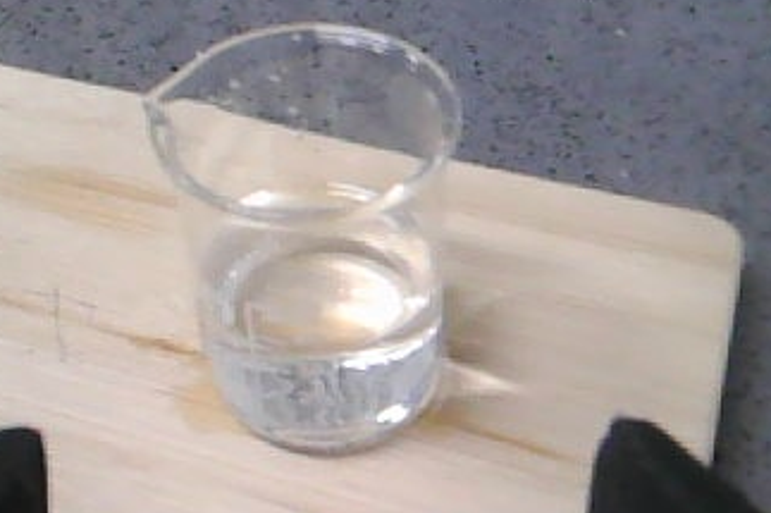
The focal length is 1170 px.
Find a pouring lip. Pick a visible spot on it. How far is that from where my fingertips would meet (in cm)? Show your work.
Where the fingertips would meet: pixel (342, 504), depth ~ 11.7 cm
Pouring lip: pixel (344, 34), depth ~ 19.7 cm
Ahead = object depth - fingertip depth = 19.7 - 11.7 = 8.0 cm
Right of the fingertips ~ 0.1 cm
Down from the fingertips ~ -5.8 cm
Straight-line distance = sqrt(ahead**2 + right**2 + down**2) = sqrt(8.0**2 + 0.1**2 + (-5.8)**2) = 9.9 cm
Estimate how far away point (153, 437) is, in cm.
21.0
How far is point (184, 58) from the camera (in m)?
0.331
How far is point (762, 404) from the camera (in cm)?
23.2
